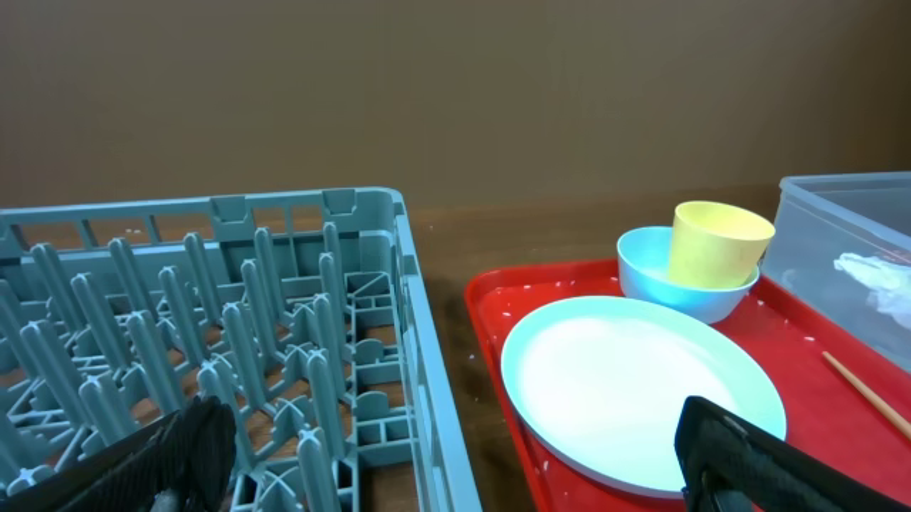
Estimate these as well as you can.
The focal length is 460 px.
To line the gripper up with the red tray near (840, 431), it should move 26.0 centimeters to the right and 17.0 centimeters down.
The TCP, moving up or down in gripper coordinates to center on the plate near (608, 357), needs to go 16.2 centimeters down.
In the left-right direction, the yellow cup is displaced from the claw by 21.8 centimeters to the right.
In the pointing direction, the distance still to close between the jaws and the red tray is 15.6 centimeters.
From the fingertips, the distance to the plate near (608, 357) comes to 30.3 centimeters.
